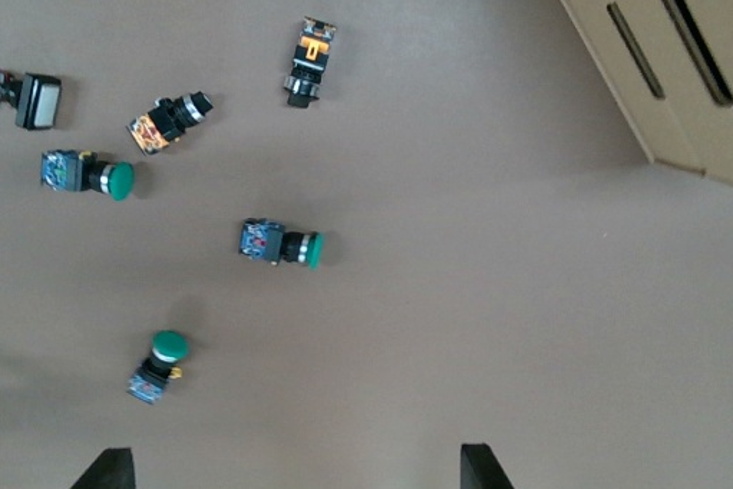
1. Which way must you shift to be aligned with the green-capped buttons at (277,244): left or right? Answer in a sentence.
I'm going with left.
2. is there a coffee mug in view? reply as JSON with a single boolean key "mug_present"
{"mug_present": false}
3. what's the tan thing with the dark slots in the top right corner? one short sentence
It looks like part of a tan box or panel with long dark slots cut in it.
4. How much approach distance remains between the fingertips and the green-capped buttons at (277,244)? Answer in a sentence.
It's 384 millimeters.
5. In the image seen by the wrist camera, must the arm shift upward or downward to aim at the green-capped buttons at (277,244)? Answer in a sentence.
It's up.
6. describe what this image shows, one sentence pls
A top-down view of several small push-button or switch components, some with green caps, scattered on a plain greyish surface, with a slotted tan panel in one corner and two dark gripper tips at the bottom edge.
